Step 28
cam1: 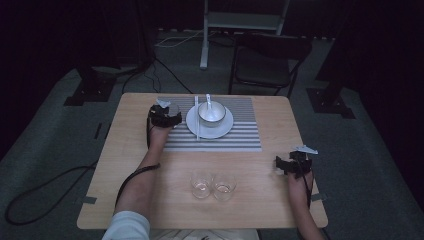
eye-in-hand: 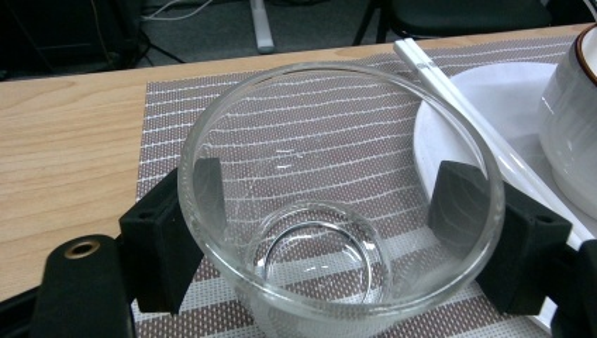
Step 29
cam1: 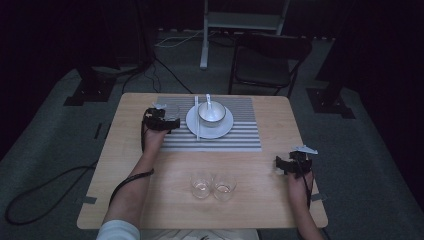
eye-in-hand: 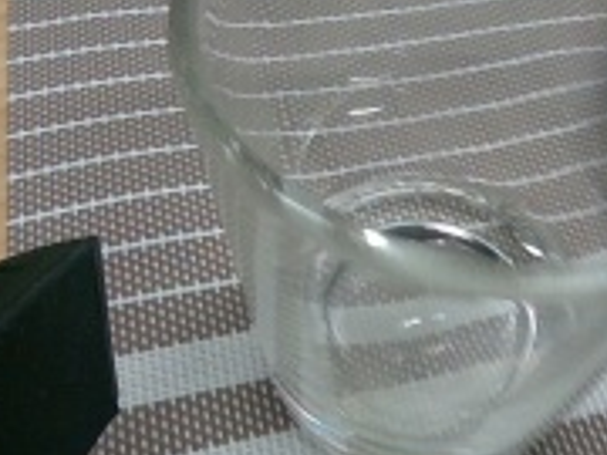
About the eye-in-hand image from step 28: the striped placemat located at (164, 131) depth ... 19 cm
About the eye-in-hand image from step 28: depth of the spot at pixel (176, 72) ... 23 cm
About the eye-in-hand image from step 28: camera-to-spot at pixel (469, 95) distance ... 21 cm
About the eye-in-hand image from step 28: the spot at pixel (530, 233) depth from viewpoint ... 7 cm
